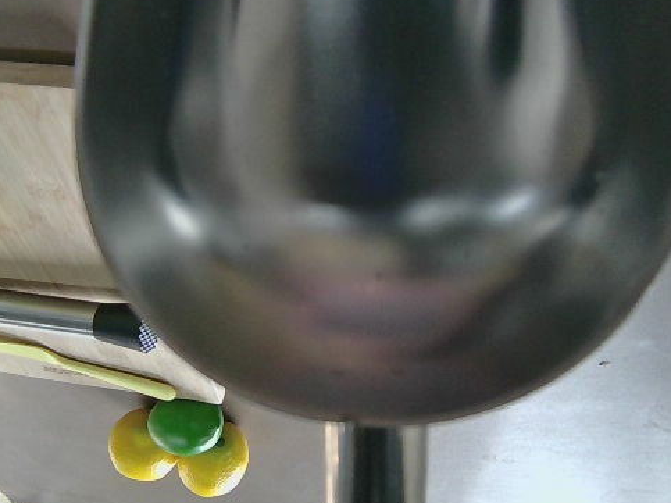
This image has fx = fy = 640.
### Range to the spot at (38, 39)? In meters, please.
0.277 m

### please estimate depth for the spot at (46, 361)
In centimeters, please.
50.9 cm

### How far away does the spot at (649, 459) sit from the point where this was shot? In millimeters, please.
521 mm

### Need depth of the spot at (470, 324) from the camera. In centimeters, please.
9.9 cm

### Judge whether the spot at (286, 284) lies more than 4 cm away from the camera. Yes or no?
yes

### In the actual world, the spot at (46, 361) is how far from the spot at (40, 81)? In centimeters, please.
30.3 cm

